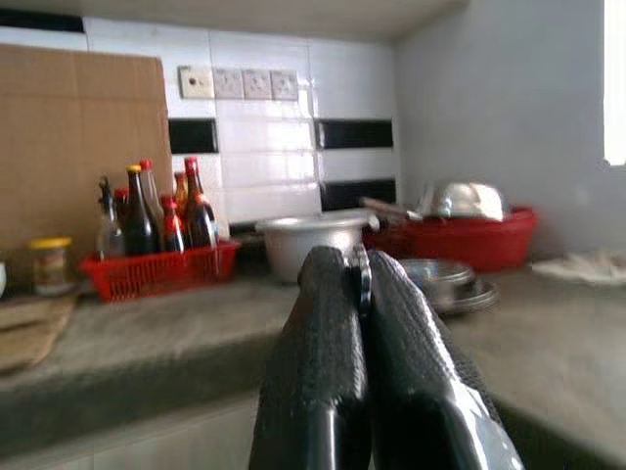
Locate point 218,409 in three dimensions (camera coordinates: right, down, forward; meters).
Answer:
(-0.125, 0.234, 0.516)

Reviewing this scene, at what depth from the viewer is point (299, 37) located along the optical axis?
1147 mm

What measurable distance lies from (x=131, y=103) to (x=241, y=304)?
603 millimetres

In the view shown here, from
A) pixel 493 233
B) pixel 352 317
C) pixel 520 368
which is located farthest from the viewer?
pixel 493 233

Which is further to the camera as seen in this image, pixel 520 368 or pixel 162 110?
pixel 162 110

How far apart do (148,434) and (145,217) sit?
47.5 cm

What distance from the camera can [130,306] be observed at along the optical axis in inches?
28.85

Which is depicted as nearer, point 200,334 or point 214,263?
point 200,334

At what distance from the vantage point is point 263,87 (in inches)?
43.59

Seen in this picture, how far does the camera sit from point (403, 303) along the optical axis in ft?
0.23

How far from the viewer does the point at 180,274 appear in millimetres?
826

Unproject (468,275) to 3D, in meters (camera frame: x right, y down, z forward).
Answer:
(0.222, 0.066, 0.575)

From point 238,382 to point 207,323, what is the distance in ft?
0.36

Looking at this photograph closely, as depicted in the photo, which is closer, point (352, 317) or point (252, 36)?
point (352, 317)

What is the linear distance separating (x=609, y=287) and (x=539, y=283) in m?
0.10

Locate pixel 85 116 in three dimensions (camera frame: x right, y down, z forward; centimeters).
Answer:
(-53.5, -26.6, 92.3)

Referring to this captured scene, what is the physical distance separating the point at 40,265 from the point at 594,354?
0.96 metres

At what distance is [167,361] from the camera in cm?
48.6

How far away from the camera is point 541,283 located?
67.4 centimetres

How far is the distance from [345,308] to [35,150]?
105.3 centimetres

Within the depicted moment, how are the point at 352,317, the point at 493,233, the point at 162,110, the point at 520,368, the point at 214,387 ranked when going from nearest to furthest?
the point at 352,317 → the point at 520,368 → the point at 214,387 → the point at 493,233 → the point at 162,110

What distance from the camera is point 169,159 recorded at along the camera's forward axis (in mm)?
1004

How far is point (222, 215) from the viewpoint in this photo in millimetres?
1075
